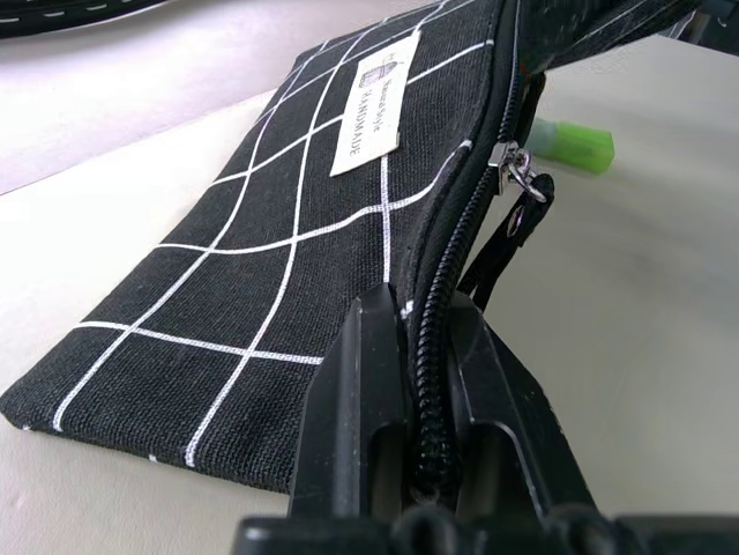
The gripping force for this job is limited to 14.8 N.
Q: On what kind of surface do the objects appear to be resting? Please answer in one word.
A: Table
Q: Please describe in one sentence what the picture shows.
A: A black gripper holds the zippered edge of a dark fabric pouch with white lines and a sewn-on label, while a bright green object lies on the pale surface behind it.
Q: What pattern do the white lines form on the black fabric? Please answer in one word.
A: Grid
Q: Say the depth of the grid pouch at (290, 231).
A: It's about 13.9 cm away.
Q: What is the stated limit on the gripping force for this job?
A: 14.8 N
